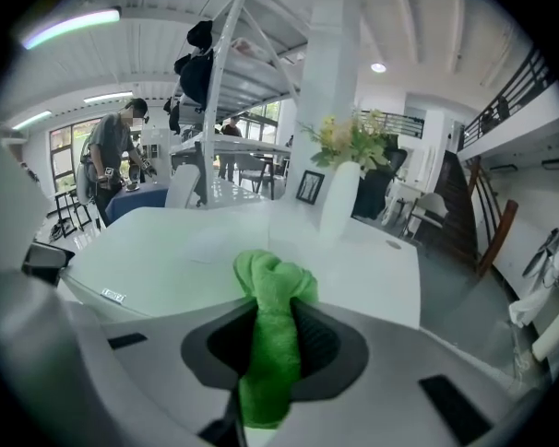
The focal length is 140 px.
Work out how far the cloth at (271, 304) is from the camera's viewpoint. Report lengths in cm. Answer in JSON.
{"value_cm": 9}
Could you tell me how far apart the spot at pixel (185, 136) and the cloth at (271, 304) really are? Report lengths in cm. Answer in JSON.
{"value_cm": 179}
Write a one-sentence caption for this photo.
A gripper works over a white table in a bright, high-ceilinged room with a staircase and a vase of flowers.
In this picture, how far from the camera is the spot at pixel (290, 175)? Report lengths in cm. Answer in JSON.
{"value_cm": 76}
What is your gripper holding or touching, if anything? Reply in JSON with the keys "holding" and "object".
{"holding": true, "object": "green cloth"}
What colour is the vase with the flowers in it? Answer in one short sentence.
The vase is white.
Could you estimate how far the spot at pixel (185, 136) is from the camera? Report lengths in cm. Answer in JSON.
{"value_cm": 120}
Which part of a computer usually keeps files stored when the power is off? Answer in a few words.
The hard drive or SSD
